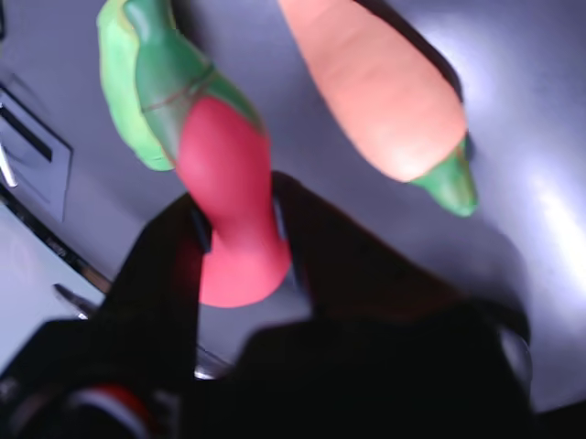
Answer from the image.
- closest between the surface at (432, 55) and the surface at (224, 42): surface at (432, 55)
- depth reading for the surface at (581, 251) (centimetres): 19
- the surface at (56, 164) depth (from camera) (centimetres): 33
